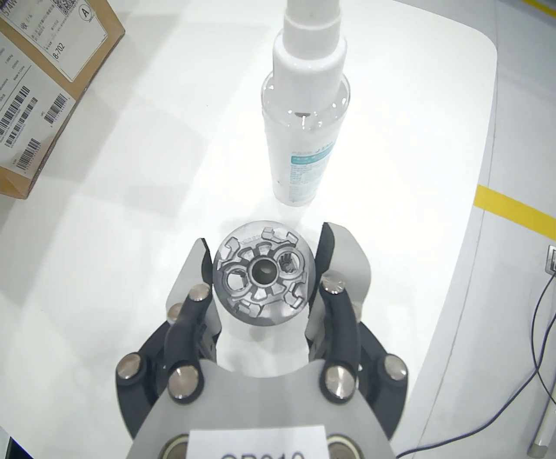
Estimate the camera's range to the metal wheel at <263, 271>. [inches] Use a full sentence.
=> The distance between the lens and the metal wheel at <263, 271> is 4.2 in.
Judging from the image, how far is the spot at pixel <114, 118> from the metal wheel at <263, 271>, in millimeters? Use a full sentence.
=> Measured point to point, the spot at pixel <114, 118> and the metal wheel at <263, 271> are 236 mm apart.
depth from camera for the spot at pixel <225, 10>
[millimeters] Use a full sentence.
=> The z-distance from the camera to the spot at pixel <225, 10> is 223 mm.
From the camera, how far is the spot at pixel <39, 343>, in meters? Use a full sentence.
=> The camera sees the spot at pixel <39, 343> at a depth of 0.176 m.
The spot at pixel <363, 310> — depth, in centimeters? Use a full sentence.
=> The camera sees the spot at pixel <363, 310> at a depth of 16.0 cm.
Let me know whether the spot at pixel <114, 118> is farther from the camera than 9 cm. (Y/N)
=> Y
